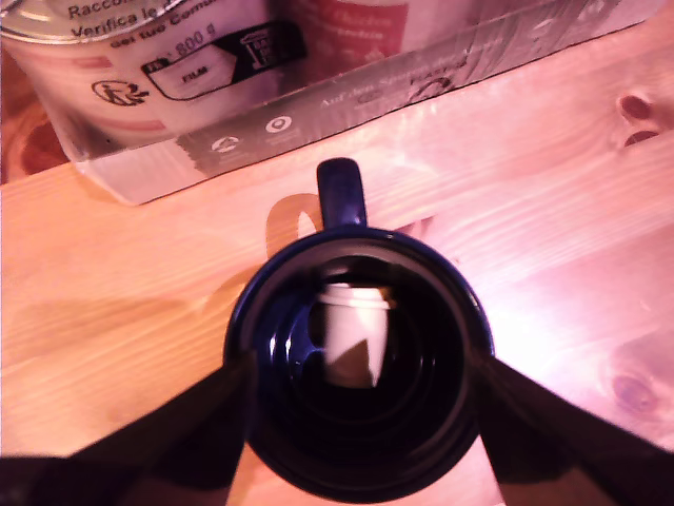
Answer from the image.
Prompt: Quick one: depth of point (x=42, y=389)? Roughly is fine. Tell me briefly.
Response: Close to 23 centimetres.

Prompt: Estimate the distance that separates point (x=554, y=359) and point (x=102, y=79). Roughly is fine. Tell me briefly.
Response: Best guess: 23 centimetres.

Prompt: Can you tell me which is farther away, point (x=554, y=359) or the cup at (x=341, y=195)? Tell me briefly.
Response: The more distant is point (x=554, y=359).

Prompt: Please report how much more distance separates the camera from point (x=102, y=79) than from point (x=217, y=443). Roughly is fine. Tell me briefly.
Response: Around 5 centimetres deeper.

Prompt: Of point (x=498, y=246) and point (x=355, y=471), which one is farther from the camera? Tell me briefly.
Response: Point (x=498, y=246) lies farther out.

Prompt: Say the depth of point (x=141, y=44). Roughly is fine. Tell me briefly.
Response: 15 centimetres.

